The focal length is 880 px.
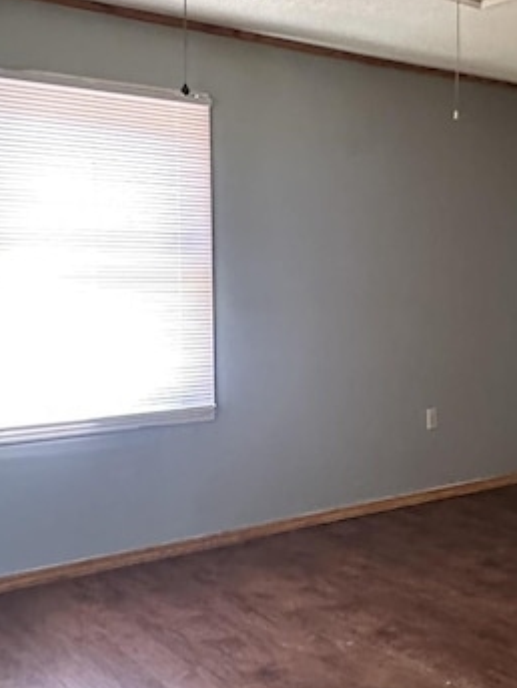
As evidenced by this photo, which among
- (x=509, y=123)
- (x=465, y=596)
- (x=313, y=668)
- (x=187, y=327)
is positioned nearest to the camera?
(x=313, y=668)

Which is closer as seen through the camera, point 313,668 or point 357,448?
point 313,668

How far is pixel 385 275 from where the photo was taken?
496 centimetres

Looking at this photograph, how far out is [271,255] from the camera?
4.57m

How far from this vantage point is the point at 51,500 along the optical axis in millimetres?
4075

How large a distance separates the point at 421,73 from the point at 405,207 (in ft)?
2.60

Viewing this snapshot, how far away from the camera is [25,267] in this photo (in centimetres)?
391

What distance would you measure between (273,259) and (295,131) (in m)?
0.69

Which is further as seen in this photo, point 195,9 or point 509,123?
point 509,123

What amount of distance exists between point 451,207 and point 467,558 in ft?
6.93

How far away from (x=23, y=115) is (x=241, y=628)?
2289 millimetres

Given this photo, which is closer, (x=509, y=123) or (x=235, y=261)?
(x=235, y=261)

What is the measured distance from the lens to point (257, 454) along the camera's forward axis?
4.61 m

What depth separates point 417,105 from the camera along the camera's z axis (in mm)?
5010

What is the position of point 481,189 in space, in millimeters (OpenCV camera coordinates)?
(1385, -957, 5290)

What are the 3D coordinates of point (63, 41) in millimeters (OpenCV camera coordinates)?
(-834, -1327, 3965)

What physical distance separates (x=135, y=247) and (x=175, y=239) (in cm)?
21

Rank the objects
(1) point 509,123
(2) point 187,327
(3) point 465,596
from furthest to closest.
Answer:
(1) point 509,123
(2) point 187,327
(3) point 465,596

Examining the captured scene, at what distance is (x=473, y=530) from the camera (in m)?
4.61

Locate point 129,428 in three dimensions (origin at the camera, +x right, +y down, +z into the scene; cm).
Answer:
(-58, 38, 423)

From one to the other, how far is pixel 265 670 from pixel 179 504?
55.7 inches

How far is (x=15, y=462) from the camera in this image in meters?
3.98

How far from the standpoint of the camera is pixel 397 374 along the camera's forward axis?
5043 millimetres
